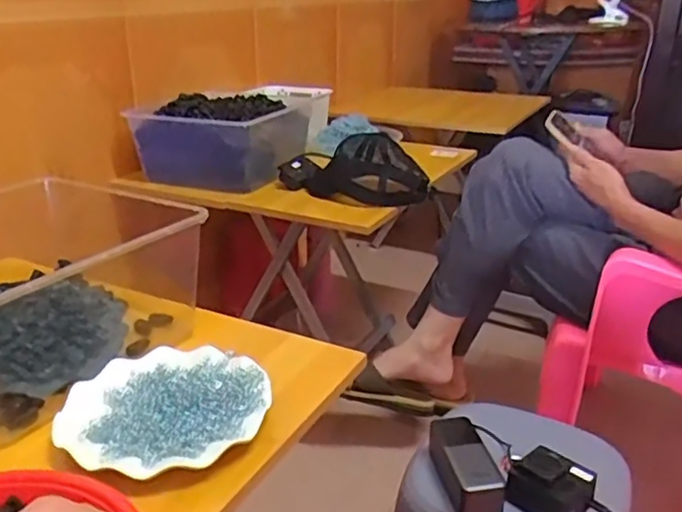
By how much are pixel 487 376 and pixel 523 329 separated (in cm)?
25.5

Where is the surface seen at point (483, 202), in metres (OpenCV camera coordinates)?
(0.250, -0.093, 1.135)

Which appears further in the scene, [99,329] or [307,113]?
[307,113]

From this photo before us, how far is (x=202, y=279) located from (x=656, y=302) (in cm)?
116.5

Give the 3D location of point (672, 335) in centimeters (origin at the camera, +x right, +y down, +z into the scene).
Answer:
(53.5, 12.8, 105.1)

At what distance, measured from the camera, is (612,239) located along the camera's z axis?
113.4 cm

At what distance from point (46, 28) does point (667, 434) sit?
1.706 meters

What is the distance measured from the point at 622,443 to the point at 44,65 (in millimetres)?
1629

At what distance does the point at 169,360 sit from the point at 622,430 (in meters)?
1.424

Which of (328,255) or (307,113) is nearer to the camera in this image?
(307,113)

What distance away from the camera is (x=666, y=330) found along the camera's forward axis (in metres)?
1.046

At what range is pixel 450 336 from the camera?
1.297 meters

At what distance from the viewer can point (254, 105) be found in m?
1.402

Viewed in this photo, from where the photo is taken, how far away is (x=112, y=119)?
1.343 metres

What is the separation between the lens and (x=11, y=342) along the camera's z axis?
679mm

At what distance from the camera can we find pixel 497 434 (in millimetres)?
895

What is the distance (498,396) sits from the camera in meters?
1.668

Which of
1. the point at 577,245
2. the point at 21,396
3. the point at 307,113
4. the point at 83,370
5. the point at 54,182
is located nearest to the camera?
the point at 21,396

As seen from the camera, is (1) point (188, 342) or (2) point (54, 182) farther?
(2) point (54, 182)

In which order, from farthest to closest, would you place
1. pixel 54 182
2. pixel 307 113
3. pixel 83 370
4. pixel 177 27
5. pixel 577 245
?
1. pixel 177 27
2. pixel 307 113
3. pixel 577 245
4. pixel 54 182
5. pixel 83 370

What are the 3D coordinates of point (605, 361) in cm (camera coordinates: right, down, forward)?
(45.0, 18.0, 110.5)

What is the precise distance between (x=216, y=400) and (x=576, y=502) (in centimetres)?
43.6

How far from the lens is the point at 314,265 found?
1899mm
